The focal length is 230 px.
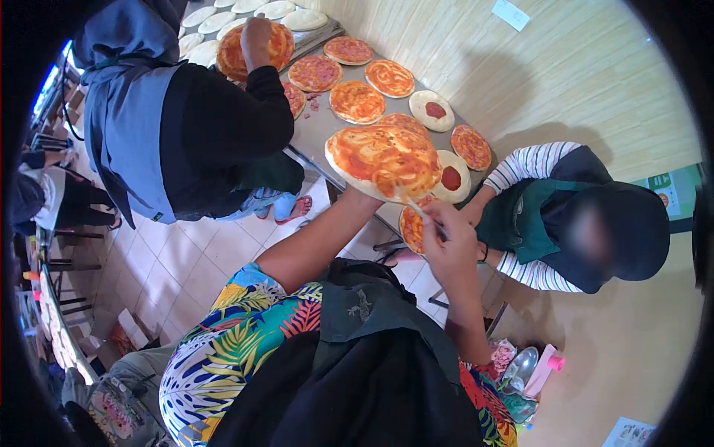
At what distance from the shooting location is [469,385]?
212 millimetres

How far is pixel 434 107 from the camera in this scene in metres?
0.77

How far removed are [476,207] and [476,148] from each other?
333 millimetres

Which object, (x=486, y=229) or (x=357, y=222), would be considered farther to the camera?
(x=486, y=229)

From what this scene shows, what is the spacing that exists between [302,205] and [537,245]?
119.3 centimetres

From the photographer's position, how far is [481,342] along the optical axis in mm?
308

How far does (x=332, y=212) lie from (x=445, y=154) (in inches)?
23.52

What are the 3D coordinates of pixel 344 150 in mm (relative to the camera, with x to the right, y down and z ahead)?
(-25, -130, 335)

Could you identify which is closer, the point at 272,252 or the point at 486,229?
the point at 272,252

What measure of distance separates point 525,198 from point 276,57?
0.74 meters

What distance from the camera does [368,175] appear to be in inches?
12.47

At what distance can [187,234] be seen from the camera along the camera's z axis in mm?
1179

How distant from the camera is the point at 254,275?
0.31 meters

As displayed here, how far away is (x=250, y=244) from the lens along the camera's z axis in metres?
1.25

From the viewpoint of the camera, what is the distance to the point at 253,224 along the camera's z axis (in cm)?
129.1

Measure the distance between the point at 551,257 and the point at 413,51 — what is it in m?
0.87

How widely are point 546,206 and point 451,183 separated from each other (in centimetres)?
37.7

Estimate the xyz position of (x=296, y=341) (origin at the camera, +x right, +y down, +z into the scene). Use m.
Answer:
(-0.058, 0.094, 0.182)

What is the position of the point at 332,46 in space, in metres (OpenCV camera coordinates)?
(-0.120, -0.788, 0.710)

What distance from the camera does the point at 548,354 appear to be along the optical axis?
0.74 meters
